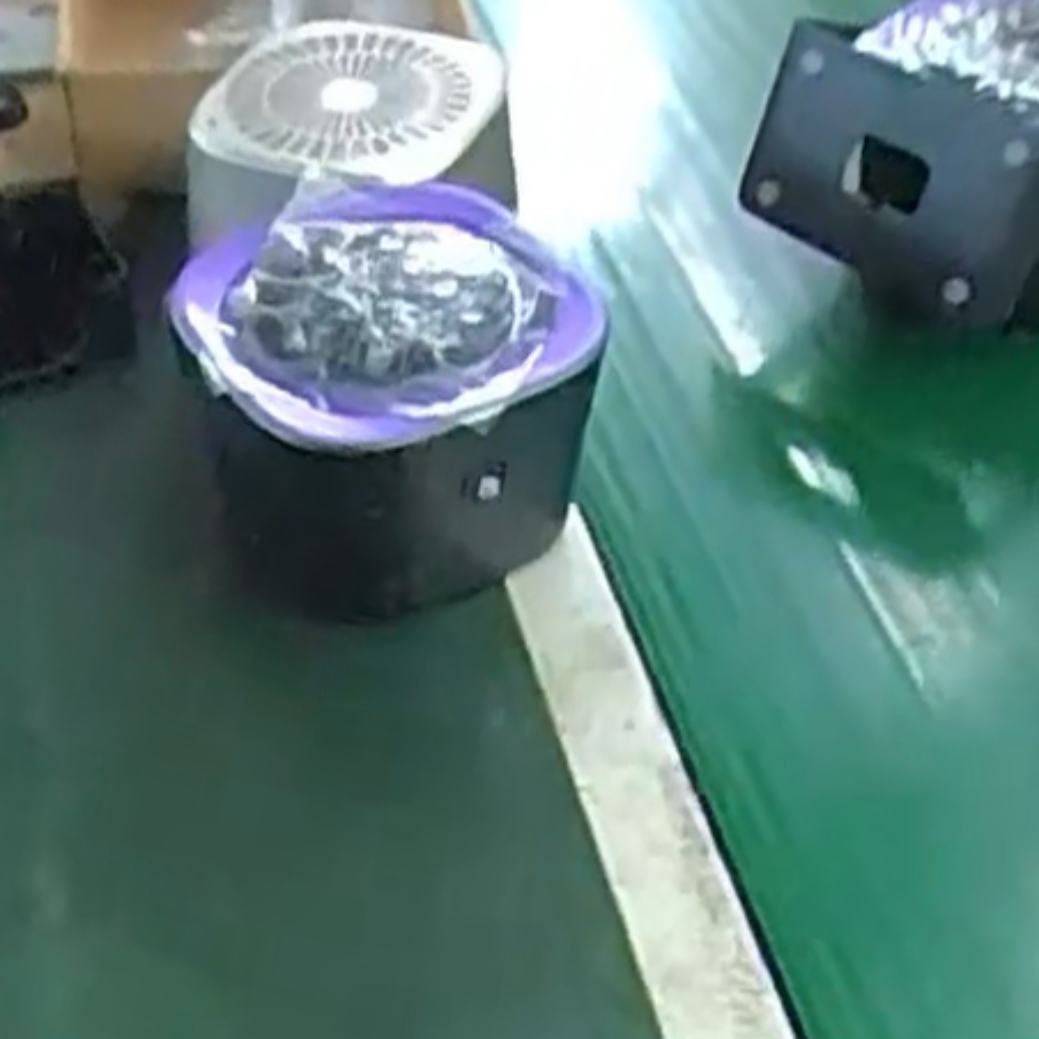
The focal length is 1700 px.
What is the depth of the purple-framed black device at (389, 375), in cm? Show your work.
Opposite edges: (170, 328), (609, 328)
Actual size ~ 16.6 cm
Apparent size = 609 - 170 = 439 px
Distance = focal length * actual size / apparent size = 1700 * 16.6 / 439 = 64.3 cm
